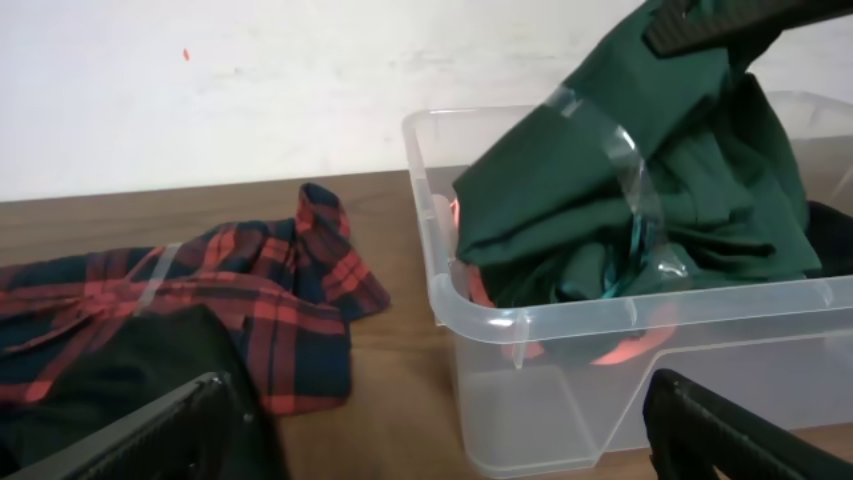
Q: Looking at this frame, how far are the fingertips from the plaid cloth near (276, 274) in inches? Leave out the unit.
A: 10.5
Q: Please report the left/right offset of the dark garment near (173, 347) from the gripper. Report lengths in inches.
A: 5.9 left
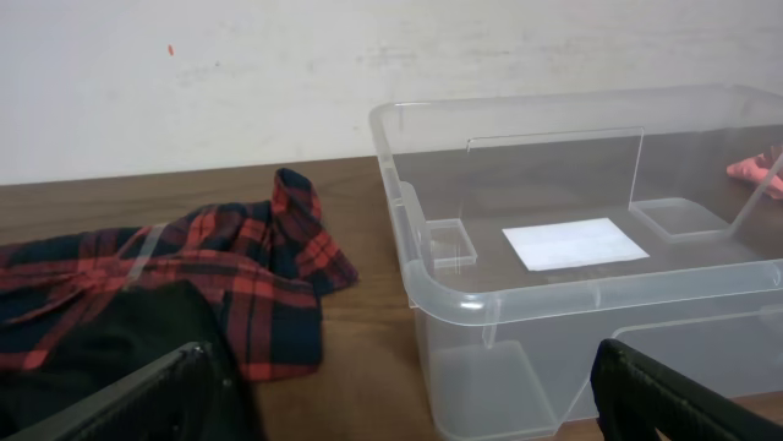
Q: Looking at this frame, how far are the fingertips from the dark garment near (110, 347) in inches? Leave out the unit.
A: 9.0
Q: Please report the left/right offset of the plaid cloth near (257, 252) from the gripper. Report lengths in inches.
A: 4.6 left
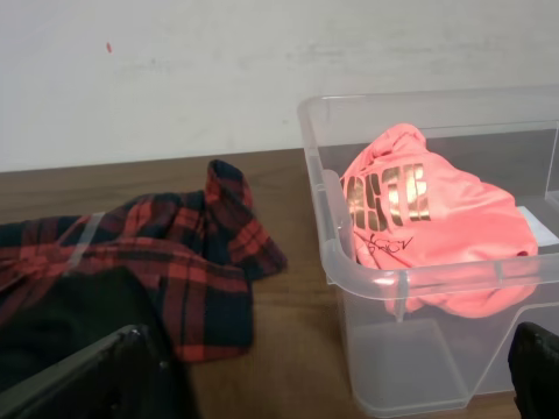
Q: Looking at this frame, how far are the fingertips from the dark garment near (98, 303) in inches? Leave out the unit.
A: 8.6
Q: Please report the left/right offset of the plaid cloth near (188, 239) from the gripper. Report lengths in inches.
A: 4.7 left
